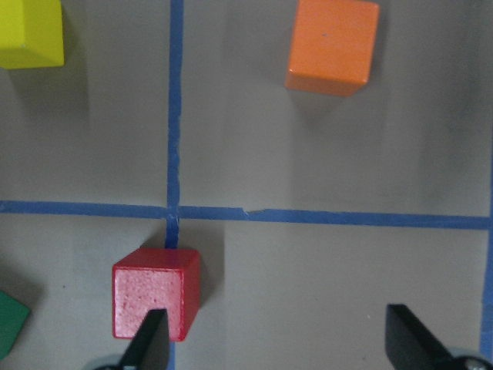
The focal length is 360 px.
Should the camera swing left or right to bring the green cube at [14, 312] toward the centre of the view? -> Left.
If a cloth were dragged sideways across the view toward the right, which would be the final one it met, the green cube at [14, 312] or the red block at [152, 277]? -> The red block.
With 12 o'clock as straight ahead, which is closer to the direction of the red block at [152, 277] for a viewer in front of the camera looking back at it: 3 o'clock or 9 o'clock? -> 3 o'clock.
